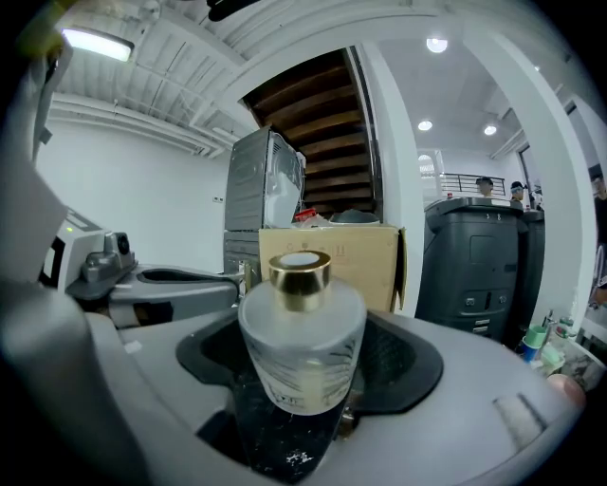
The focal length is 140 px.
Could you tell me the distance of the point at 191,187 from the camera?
195.7cm

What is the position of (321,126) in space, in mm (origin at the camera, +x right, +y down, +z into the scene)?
(172, -1288, 1382)

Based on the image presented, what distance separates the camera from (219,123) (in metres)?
1.535

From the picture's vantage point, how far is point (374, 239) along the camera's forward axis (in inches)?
15.03

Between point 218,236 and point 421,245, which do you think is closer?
point 421,245

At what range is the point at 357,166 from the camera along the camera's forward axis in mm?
1711

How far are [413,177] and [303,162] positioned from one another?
1102 mm

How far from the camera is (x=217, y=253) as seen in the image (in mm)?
2481

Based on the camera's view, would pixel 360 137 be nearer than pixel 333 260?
No

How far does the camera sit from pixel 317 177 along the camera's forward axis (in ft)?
7.111

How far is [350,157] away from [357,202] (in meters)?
0.803

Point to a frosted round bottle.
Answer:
[302,341]

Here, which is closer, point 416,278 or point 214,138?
point 416,278

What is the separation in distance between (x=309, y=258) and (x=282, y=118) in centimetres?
197.3

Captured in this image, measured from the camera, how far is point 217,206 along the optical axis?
2433 millimetres

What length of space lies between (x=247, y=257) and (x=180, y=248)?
1.849 meters

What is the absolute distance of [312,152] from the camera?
5.565 feet

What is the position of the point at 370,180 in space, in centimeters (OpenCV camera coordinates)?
(85.8, -79.4, 176.5)
